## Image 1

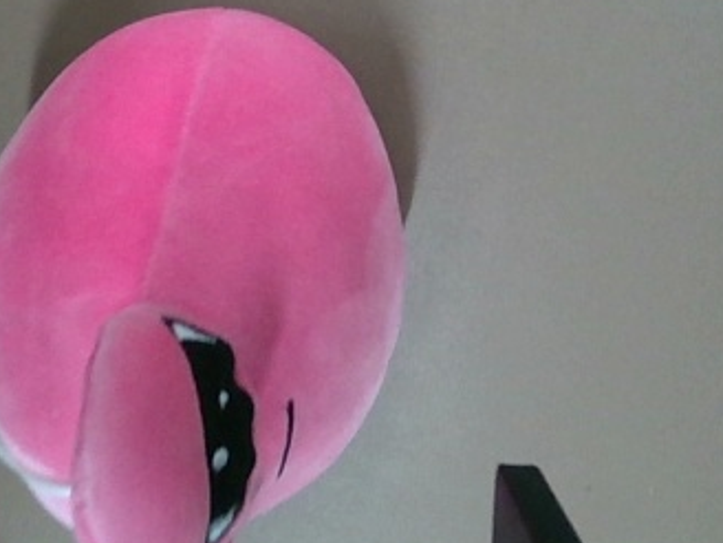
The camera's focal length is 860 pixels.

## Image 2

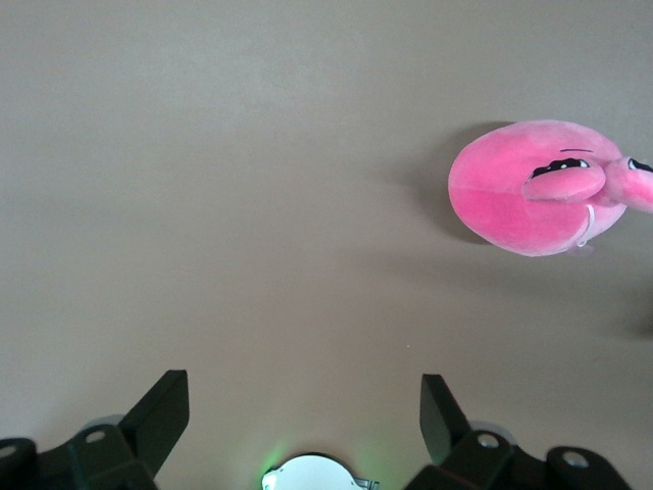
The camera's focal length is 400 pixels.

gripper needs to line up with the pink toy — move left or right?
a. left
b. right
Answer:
b
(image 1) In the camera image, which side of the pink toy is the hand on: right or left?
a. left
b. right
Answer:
b
